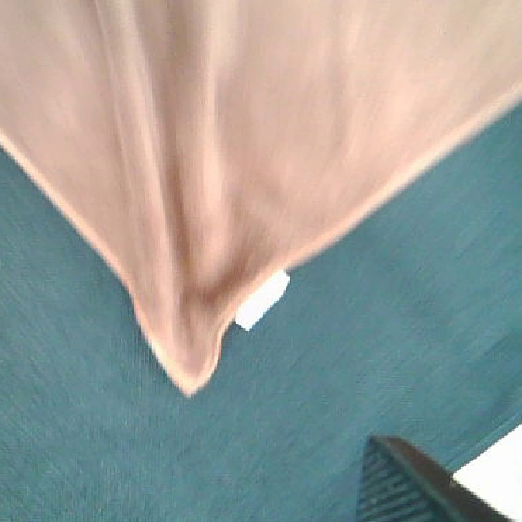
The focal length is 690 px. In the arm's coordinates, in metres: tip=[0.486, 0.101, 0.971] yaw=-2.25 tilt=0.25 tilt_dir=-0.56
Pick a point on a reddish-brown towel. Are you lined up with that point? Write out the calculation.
Reddish-brown towel: pixel (211, 139)
Going straight down, the gripper lands at: (178, 317)
Gap right in the picture ≈ 0.015 m
Gap up in the picture ≈ 0.090 m
Picture right, in the arm's axes = (cos(yaw), sin(yaw)) = (cos(-2.25), sin(-2.25)) = (-0.628, -0.778)
Picture up, in the arm's axes = (-sin(yaw), cos(yaw)) = (0.778, -0.628)
Move = gap right × picture right + gap up × picture up = 0.015 × (-0.628, -0.778) + 0.090 × (0.778, -0.628) = (0.061, -0.068) m
New position = tip + move = (0.486, 0.101) + (0.061, -0.068) = (0.547, 0.033) m
Distance to move = √(0.061² + (-0.068)²) = 0.091 m
Lined up (within 0.02 m)? 0.091 ≥ 0.02, so no
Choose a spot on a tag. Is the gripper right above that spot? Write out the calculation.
Tag: pixel (249, 313)
Going straight down, the gripper lands at: (178, 317)
Gap right in the picture ≈ 0.037 m
Gap up in the picture ≈ 0.003 m
Picture right, in the arm's axes = (cos(yaw), sin(yaw)) = (cos(-2.25), sin(-2.25)) = (-0.628, -0.778)
Picture up, in the arm's axes = (-sin(yaw), cos(yaw)) = (0.778, -0.628)
Move = gap right × picture right + gap up × picture up = 0.037 × (-0.628, -0.778) + 0.003 × (0.778, -0.628) = (-0.021, -0.031) m
New position = tip + move = (0.486, 0.101) + (-0.021, -0.031) = (0.465, 0.070) m
Distance to move = √((-0.021)² + (-0.031)²) = 0.037 m
Lined up (within 0.02 m)? 0.037 ≥ 0.02, so no
